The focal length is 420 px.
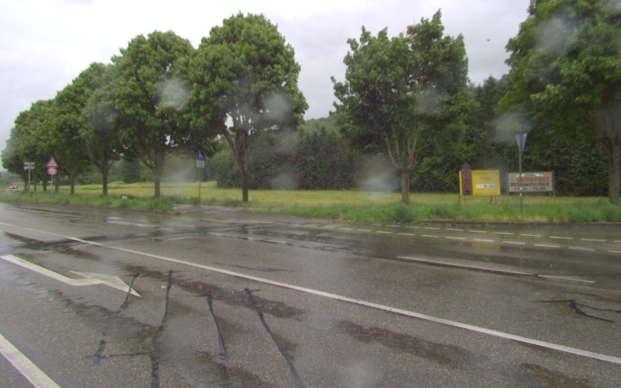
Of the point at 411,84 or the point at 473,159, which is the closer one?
the point at 411,84

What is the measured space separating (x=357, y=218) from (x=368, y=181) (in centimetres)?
3816

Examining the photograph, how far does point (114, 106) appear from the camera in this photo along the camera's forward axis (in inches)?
1069

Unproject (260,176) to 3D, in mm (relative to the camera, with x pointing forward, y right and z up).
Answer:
(67236, -8063, 2662)

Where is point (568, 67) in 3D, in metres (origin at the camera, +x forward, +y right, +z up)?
(18.41, 10.90, 5.22)

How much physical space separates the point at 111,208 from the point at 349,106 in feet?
46.2

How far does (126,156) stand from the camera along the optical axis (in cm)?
3558

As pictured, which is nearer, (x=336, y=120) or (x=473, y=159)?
(x=336, y=120)

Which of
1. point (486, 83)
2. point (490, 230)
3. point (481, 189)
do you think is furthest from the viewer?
point (486, 83)

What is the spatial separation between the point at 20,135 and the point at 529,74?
201ft

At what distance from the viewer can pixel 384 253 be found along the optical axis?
70.7 feet

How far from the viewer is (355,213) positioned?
16913 mm

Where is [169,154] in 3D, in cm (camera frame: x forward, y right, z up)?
(3268, -1119, 308)

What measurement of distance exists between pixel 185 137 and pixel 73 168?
20590 mm

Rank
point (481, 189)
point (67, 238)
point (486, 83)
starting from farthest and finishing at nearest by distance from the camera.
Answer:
point (486, 83), point (481, 189), point (67, 238)

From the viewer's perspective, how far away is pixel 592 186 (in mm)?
37148

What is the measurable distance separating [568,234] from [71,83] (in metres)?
38.5

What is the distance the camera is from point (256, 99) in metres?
22.0

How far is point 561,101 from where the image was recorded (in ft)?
60.6

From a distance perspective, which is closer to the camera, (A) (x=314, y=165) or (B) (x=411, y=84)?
(B) (x=411, y=84)

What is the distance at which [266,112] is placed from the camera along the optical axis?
2607 centimetres

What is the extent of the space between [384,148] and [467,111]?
416 centimetres

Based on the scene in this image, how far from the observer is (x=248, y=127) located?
24.2 metres
